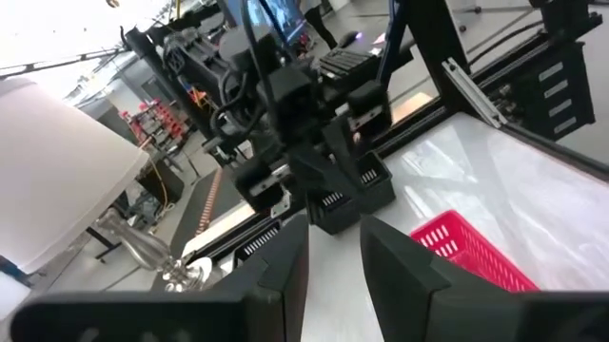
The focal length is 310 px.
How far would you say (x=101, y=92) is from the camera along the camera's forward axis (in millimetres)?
4377

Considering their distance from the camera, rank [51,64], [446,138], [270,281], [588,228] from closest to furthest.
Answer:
[270,281]
[588,228]
[446,138]
[51,64]

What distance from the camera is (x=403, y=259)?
71mm

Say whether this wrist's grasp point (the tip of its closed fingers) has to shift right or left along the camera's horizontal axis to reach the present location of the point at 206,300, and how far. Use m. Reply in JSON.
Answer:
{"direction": "left", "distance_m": 0.021}

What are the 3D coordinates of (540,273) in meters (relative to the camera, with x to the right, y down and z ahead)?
(0.237, 0.101, 0.310)

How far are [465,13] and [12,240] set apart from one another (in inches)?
163.83

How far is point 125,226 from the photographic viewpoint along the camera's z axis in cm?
56.9

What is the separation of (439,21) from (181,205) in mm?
3954

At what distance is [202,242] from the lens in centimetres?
79.9

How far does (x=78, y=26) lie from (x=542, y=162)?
524.7 cm

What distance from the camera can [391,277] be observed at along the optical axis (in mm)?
77

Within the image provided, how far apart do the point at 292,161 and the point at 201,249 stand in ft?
1.798

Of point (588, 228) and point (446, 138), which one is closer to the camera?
point (588, 228)

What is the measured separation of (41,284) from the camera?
453.4 centimetres

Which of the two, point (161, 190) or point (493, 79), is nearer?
point (493, 79)

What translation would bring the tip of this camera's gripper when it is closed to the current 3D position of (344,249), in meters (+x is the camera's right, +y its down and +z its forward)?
(0.051, 0.103, 0.390)

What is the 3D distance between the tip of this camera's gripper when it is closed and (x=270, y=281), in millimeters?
51

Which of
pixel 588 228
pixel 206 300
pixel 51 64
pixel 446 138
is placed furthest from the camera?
pixel 51 64

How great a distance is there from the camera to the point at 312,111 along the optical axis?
32.9 centimetres

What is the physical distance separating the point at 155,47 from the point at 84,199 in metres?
0.673

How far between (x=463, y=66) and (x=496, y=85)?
89 millimetres

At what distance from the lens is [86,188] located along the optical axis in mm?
441

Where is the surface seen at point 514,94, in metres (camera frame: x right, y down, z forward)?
(0.409, -0.157, 0.603)

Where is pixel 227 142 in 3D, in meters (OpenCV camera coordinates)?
(-0.270, -0.106, 1.051)

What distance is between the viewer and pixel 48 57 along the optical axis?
378.0cm

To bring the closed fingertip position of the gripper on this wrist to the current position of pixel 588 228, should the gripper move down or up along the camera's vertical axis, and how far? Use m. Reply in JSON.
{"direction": "down", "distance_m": 0.038}

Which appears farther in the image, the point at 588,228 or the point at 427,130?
the point at 427,130
